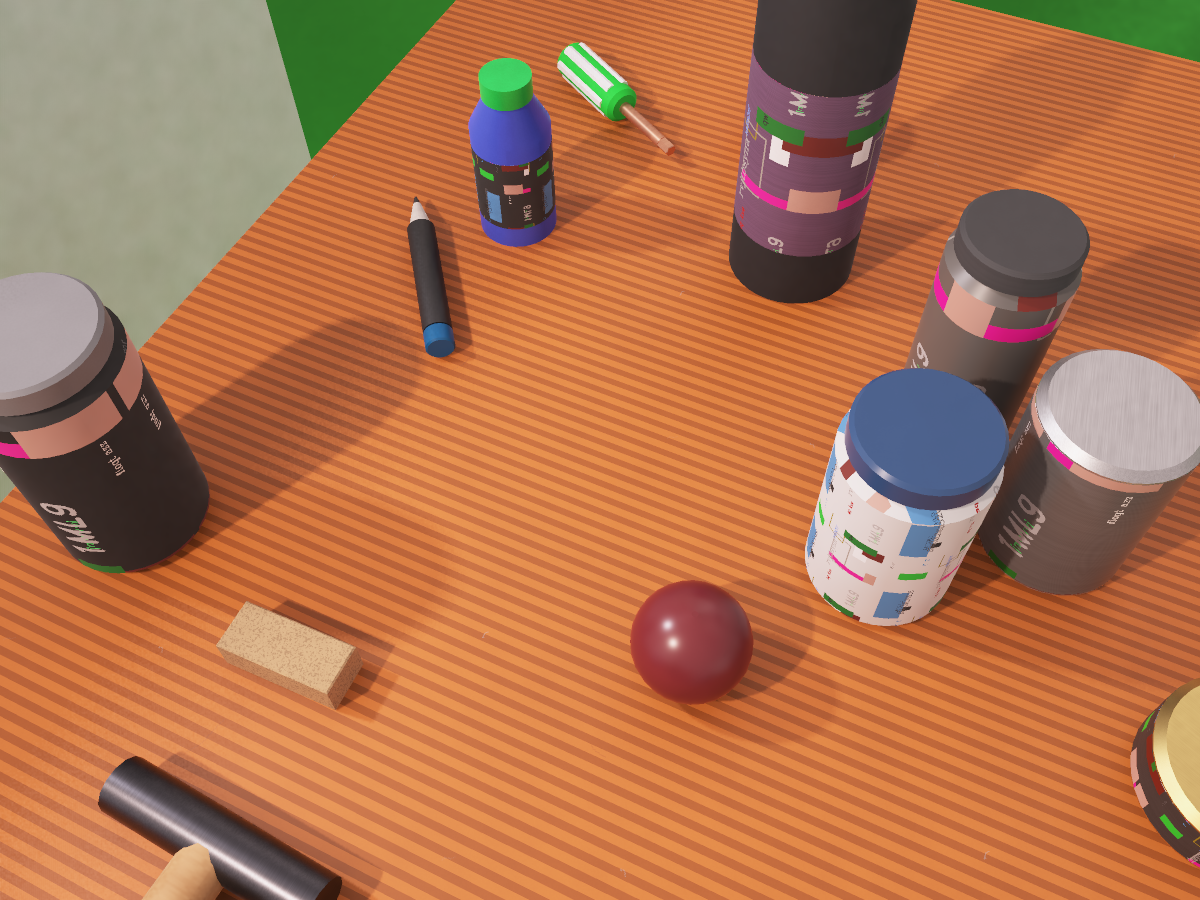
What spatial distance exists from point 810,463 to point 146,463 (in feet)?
1.10

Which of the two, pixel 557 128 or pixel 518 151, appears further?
pixel 557 128

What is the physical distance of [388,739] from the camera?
0.53 metres

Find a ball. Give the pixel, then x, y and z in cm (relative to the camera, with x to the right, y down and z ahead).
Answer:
(691, 642), at (4.0, 8.4, 49.3)

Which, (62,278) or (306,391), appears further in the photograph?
(306,391)

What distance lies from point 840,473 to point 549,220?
298mm

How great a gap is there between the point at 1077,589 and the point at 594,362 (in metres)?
0.28

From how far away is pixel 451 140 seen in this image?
764 mm

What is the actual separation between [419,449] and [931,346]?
27.5 centimetres

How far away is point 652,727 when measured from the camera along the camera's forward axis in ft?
1.73

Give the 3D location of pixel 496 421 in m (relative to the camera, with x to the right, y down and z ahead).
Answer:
(-0.058, -0.016, 0.629)

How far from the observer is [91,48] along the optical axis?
997 millimetres

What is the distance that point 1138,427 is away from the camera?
19.16 inches

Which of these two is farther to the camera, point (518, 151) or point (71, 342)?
point (518, 151)

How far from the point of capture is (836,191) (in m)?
0.60

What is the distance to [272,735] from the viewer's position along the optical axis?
0.53 meters

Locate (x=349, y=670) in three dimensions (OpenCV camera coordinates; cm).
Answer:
(-11.8, 10.4, 53.2)

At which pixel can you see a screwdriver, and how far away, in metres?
(606, 90), 0.755 metres

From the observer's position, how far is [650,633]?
50.1cm
